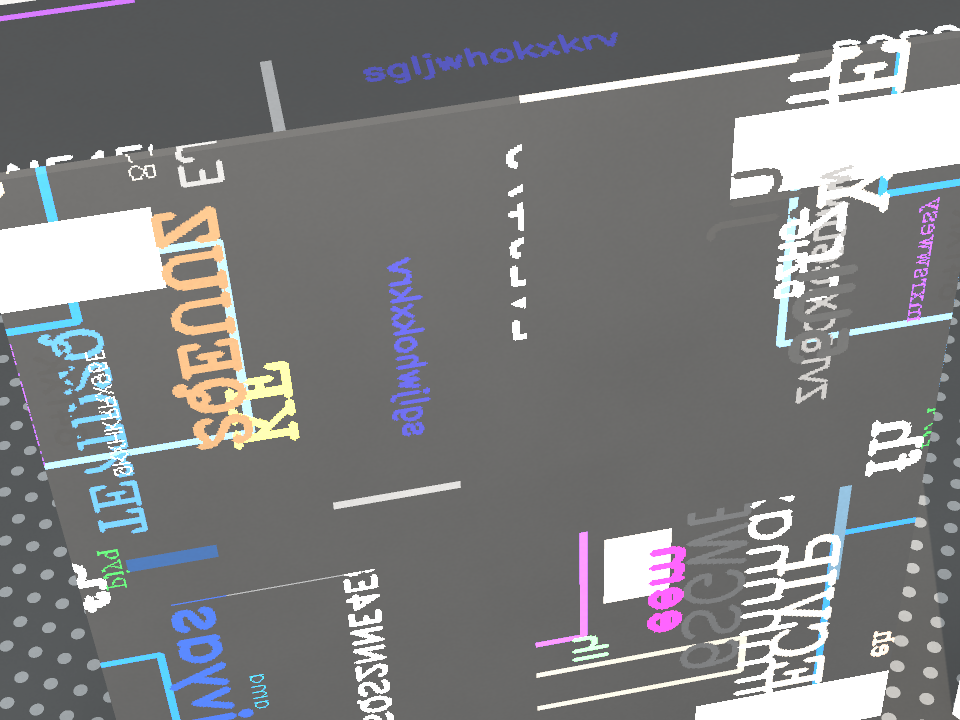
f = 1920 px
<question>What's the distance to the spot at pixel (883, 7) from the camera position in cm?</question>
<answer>30.8 cm</answer>
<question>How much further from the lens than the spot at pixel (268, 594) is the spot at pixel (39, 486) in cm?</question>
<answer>16.2 cm</answer>
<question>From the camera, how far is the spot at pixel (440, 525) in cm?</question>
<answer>35.7 cm</answer>
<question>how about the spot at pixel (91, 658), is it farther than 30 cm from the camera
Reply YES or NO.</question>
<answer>YES</answer>
